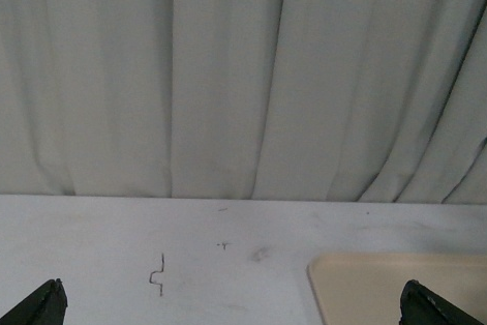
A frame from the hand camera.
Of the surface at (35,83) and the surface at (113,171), the surface at (113,171) is lower.
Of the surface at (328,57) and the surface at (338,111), the surface at (338,111) is lower.
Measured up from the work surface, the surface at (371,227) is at 0 cm.
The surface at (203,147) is 10 cm above the work surface.
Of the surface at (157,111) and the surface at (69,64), the surface at (157,111) is lower.
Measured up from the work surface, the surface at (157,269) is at 0 cm.
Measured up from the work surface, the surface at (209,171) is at 6 cm.
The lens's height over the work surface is 32 cm.
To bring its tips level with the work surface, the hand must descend 25 cm.
